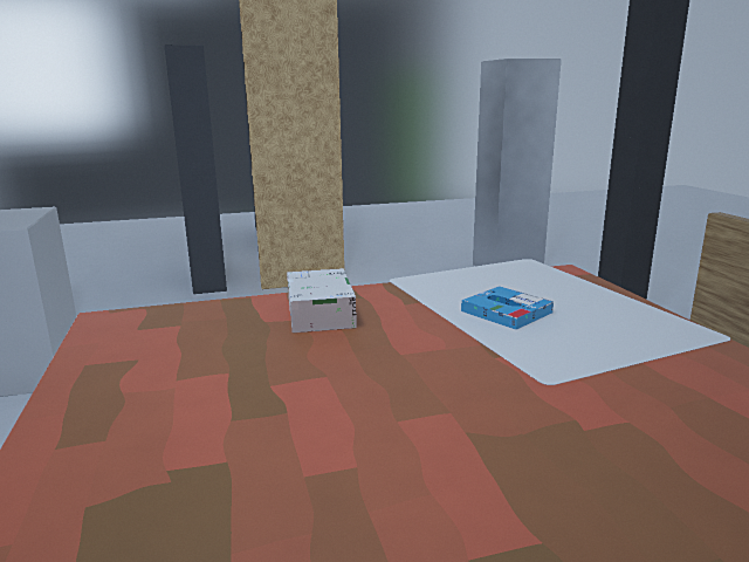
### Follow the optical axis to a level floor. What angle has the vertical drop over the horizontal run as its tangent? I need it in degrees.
18 degrees

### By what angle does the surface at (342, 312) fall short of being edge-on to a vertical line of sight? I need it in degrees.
0 degrees

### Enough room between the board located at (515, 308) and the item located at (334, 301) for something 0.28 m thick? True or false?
False

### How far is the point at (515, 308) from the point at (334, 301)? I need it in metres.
0.21 m

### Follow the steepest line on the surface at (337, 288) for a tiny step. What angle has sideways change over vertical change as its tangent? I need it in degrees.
90 degrees

